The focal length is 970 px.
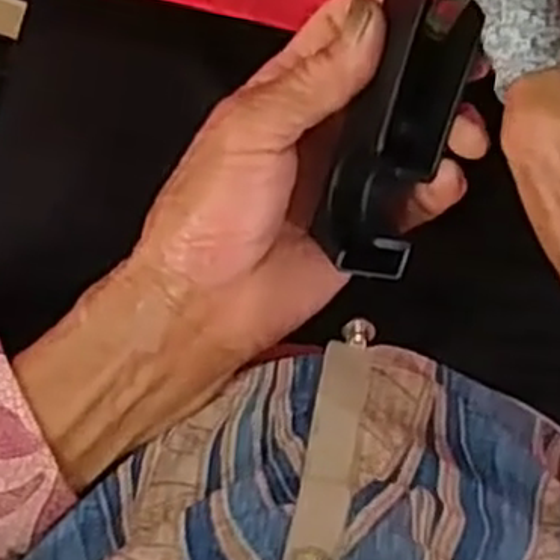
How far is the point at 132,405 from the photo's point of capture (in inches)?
12.69

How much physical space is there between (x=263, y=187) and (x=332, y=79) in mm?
41

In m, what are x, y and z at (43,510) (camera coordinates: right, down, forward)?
(-0.074, 0.072, 0.316)

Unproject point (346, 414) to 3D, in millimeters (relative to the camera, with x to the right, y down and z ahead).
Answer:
(22, 44, 323)

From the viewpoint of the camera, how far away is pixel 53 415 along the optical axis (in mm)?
319

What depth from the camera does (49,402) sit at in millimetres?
320

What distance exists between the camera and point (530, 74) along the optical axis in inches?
9.85

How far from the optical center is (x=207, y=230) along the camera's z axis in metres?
0.30

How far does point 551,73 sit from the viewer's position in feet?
0.82

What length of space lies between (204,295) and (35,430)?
0.07 metres

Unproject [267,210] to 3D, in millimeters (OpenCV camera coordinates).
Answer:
(-4, -22, 311)

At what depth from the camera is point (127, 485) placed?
1.055 feet

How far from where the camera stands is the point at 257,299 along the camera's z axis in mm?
320

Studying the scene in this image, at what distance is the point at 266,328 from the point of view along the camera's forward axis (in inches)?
12.82

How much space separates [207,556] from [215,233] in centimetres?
9.4

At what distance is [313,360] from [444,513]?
0.07m
